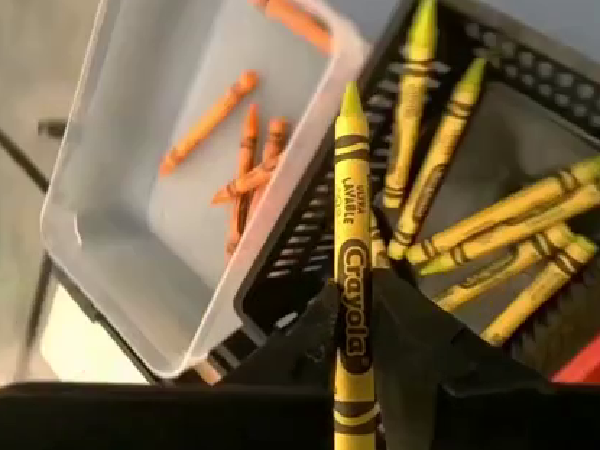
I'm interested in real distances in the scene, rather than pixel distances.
Prompt: Now find how far the point at (x=61, y=170) is from the point at (x=447, y=424). No need to be exact. Answer in a sentence.
Response: The point at (x=447, y=424) and the point at (x=61, y=170) sit about 10 in from each other.

Prompt: Report the point-to-point distance between the point at (x=304, y=135) and the point at (x=554, y=49). No need to be exact. Answer in a sentence.
Response: A straight line from the point at (x=304, y=135) to the point at (x=554, y=49) would be 3 in long.

Prompt: Give the depth of the point at (x=554, y=49) relative to the camera. No need to be exact. Answer in a sentence.
Response: Judging by eye, the point at (x=554, y=49) is 5 in from the camera.

Prompt: How far is the point at (x=398, y=38) from me, looking through this camera? No need to be exact. Tell me briefly.
Response: The point at (x=398, y=38) sits 6 in from the camera.

Prompt: Of the point at (x=195, y=109) and the point at (x=447, y=424), which lies nearer to the camera? Answer in a sentence.
Response: Looking at the point at (x=195, y=109) and the point at (x=447, y=424), what sits nearer the lens is the point at (x=447, y=424).

Prompt: Could you check which is nearer to the camera, the point at (x=304, y=135) or the point at (x=61, y=170)? Answer in a sentence.
Response: Of the point at (x=304, y=135) and the point at (x=61, y=170), nearest the camera position is the point at (x=304, y=135).

